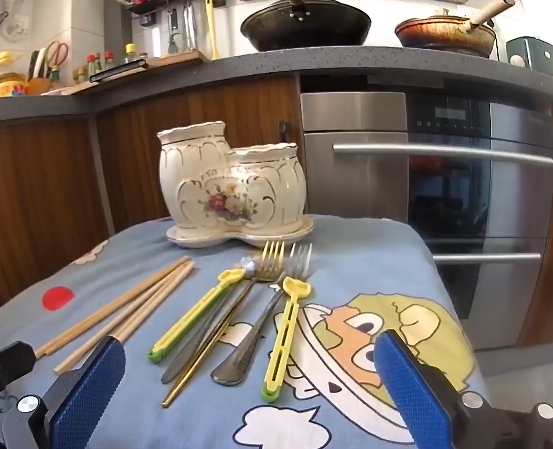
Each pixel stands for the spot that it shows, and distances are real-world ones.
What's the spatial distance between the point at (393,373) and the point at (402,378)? About 0.7 cm.
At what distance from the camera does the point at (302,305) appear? Depth: 24.2 cm.
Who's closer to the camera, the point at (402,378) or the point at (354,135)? It's the point at (402,378).
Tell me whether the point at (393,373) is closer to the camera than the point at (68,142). yes
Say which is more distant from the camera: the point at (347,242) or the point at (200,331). The point at (347,242), I'd say.
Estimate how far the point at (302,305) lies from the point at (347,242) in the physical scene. I'd say 14.5 cm.
